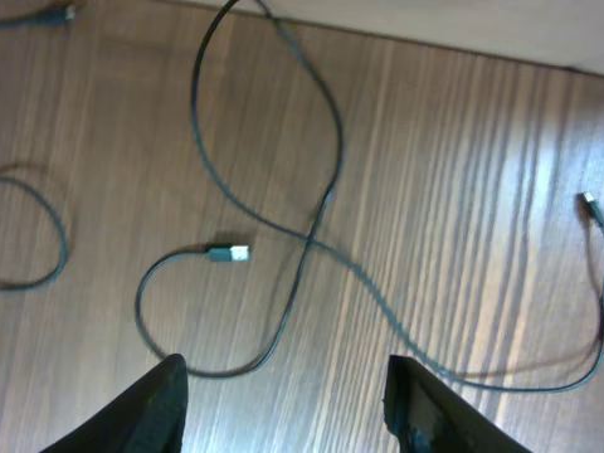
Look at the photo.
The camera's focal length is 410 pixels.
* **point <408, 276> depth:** 32.2 cm
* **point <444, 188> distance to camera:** 31.8 cm
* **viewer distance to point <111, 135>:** 31.3 cm
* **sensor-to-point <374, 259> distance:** 32.1 cm
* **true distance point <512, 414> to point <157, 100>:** 37.7 cm
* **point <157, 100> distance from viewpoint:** 31.2 cm
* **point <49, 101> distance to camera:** 31.1 cm
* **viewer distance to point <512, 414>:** 33.1 cm
